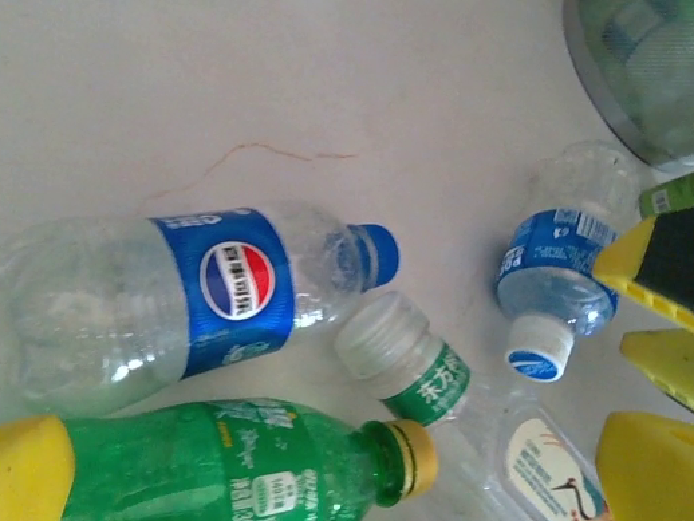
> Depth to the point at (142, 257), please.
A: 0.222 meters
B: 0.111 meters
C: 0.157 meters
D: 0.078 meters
C
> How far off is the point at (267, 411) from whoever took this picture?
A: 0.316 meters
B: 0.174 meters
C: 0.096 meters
B
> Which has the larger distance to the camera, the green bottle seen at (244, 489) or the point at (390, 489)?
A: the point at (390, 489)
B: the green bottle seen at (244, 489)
A
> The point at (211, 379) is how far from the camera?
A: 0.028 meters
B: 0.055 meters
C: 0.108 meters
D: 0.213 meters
D
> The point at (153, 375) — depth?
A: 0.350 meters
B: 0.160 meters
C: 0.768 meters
B
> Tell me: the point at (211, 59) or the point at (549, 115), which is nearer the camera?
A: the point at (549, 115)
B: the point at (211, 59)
B
